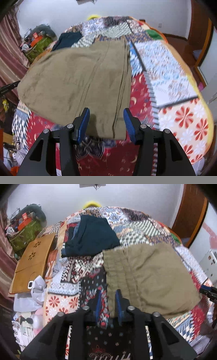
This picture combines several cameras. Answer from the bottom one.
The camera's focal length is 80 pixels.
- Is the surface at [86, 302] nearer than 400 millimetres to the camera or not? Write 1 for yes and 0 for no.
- 1
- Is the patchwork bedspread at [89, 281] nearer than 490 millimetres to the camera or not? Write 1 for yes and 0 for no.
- 1
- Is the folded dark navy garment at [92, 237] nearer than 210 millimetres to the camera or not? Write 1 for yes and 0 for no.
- 0
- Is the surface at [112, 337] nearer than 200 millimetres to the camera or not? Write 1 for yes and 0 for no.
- 1
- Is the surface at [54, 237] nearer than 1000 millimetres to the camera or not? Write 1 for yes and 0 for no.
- 1
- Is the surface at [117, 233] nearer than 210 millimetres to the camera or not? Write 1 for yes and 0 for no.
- 0
